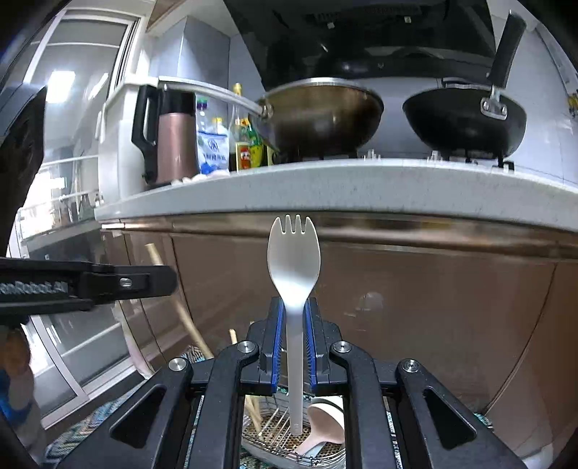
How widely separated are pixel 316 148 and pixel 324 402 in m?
0.472

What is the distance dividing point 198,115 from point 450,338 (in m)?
0.697

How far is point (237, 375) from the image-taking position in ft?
0.214

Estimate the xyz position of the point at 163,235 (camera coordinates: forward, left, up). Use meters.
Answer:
(0.354, 0.236, 0.020)

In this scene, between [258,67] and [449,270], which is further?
[258,67]

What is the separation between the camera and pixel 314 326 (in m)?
0.096

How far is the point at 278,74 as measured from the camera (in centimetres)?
63.8

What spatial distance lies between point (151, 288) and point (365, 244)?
0.599ft

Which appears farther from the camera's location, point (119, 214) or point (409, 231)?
point (119, 214)

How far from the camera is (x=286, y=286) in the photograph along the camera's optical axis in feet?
0.387

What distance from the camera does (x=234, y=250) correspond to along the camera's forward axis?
283 millimetres

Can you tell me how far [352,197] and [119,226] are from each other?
1.924 ft

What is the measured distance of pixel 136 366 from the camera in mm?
754

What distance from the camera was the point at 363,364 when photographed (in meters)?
0.070

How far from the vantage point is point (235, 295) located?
1.012 ft

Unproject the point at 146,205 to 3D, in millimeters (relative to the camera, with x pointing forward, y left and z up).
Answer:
(351, 279, 77)

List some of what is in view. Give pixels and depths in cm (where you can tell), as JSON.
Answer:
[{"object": "clear holder", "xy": [275, 429]}, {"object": "pinkish-white spoon", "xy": [322, 422], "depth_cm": 15.2}, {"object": "pale spork", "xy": [293, 260], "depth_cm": 11.7}]

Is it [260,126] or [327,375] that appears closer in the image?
[327,375]
